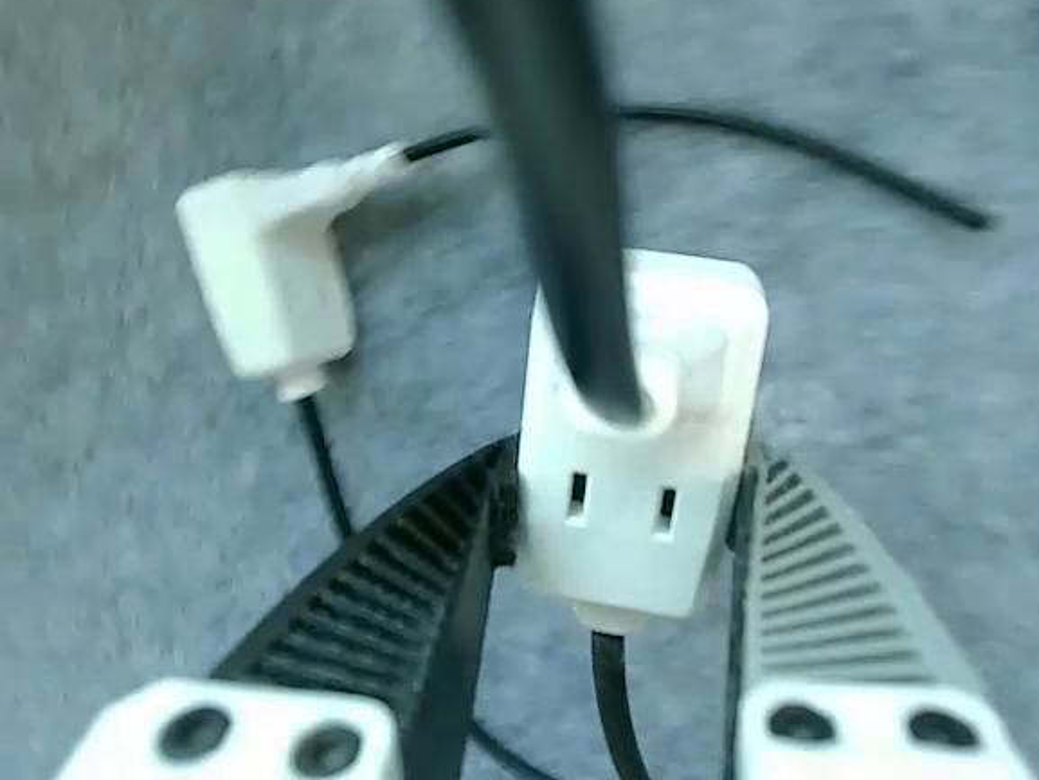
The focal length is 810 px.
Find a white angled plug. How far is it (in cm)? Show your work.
Location: (272, 285)
Edges: (294, 169), (328, 361)
Size in the image = sqrt((328 - 294)**2 + (361 - 169)**2) = 195 px
Physical size ~ 4.7 cm
Depth = focal length * physical size / size in the image = 810 * 4.7 / 195 = 19.5 cm
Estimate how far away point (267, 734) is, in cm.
7.2
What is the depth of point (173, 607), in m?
0.270
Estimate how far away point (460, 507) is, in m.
0.113
